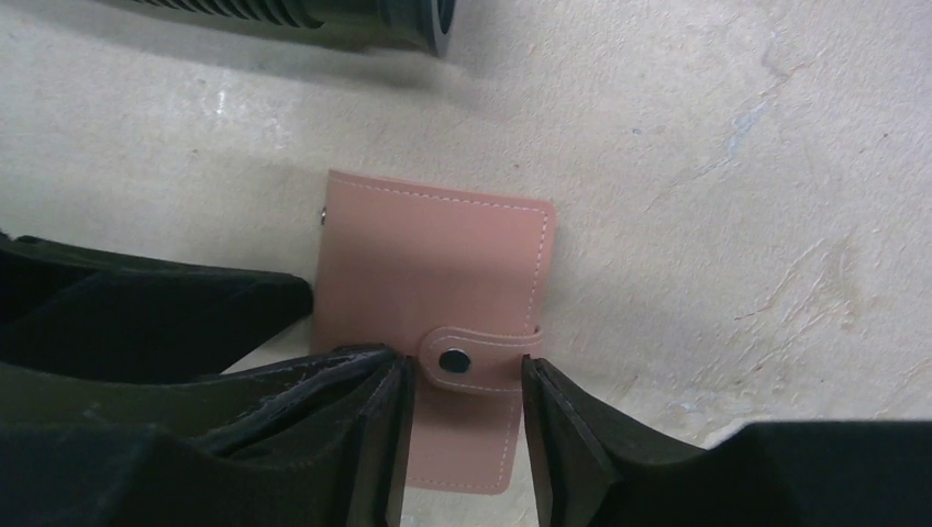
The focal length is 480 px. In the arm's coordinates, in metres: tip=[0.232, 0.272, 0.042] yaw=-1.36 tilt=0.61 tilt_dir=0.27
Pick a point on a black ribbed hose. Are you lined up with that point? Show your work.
Black ribbed hose: at (425, 27)
Where the gripper would land, going straight down: (470, 343)
Offset right in the picture ≈ -0.010 m
Offset up in the picture ≈ 0.091 m
Picture right, in the arm's axes = (cos(yaw), sin(yaw)) = (cos(-1.36), sin(-1.36)) = (0.209, -0.978)
Picture up, in the arm's axes = (-sin(yaw), cos(yaw)) = (0.978, 0.209)
Move = offset right × picture right + offset up × picture up = -0.010 × (0.209, -0.978) + 0.091 × (0.978, 0.209) = (0.087, 0.029) m
Target = tip + move = (0.232, 0.272) + (0.087, 0.029) = (0.319, 0.301) m
Distance to move = √(0.087² + 0.029²) = 0.092 m
Lined up (within 0.02 m)? 0.092 ≥ 0.02, so no
